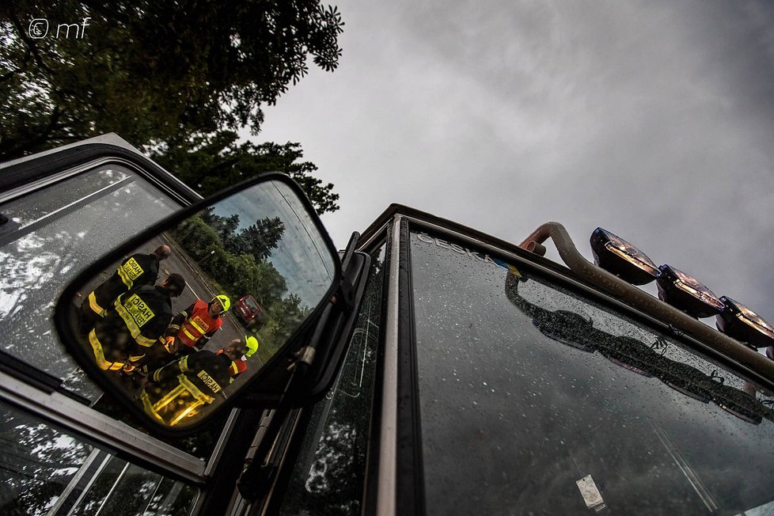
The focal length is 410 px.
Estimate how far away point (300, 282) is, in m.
0.694
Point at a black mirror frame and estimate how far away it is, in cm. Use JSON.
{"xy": [142, 239], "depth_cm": 51.7}
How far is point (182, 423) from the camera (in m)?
0.504
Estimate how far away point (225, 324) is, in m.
0.660
